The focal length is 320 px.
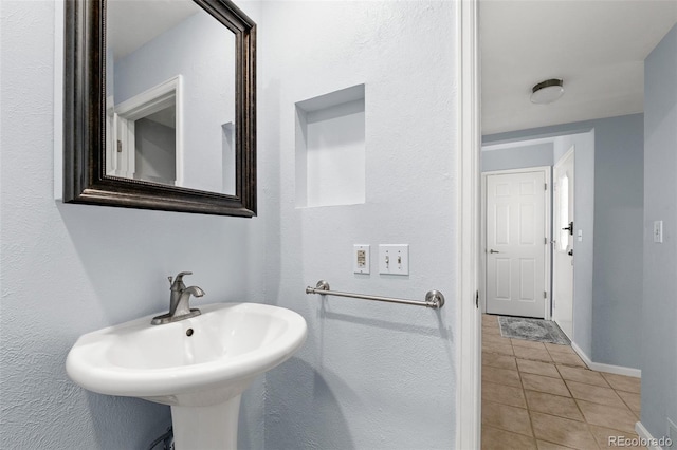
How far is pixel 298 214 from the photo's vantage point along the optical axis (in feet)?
4.24

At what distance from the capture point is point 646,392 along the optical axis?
1828 millimetres

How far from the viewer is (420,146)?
3.45 ft

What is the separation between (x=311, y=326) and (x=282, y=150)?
0.73m

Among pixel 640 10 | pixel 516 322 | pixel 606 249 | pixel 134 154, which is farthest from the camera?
pixel 516 322

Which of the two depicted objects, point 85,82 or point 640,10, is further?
point 640,10

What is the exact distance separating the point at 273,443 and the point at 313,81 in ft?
4.94

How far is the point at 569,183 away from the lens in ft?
11.2

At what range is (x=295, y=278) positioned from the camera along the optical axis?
130cm

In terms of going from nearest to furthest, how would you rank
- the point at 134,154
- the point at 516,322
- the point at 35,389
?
the point at 35,389
the point at 134,154
the point at 516,322

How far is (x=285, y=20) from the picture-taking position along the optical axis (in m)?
1.34

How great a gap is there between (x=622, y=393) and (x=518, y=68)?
97.4 inches

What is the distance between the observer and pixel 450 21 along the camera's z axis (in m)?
1.01

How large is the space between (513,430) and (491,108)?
2389 millimetres

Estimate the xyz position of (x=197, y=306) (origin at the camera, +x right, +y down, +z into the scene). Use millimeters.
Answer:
(-482, 280, 1080)

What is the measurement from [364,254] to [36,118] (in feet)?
3.13

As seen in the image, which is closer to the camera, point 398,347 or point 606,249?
point 398,347

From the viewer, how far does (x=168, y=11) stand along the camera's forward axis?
991mm

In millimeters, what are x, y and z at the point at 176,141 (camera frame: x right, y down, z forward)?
(-517, -268, 1008)

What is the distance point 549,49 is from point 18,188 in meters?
2.48

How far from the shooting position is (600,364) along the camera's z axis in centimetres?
272

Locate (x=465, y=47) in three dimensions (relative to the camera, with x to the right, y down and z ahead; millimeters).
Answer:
(398, -556, 987)

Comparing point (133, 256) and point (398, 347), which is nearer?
point (133, 256)
